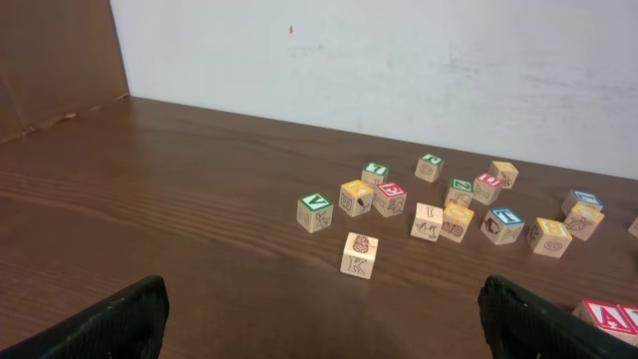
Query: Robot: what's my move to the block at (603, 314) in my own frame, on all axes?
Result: Right 23.6 centimeters / down 14.7 centimeters / forward 12.1 centimeters
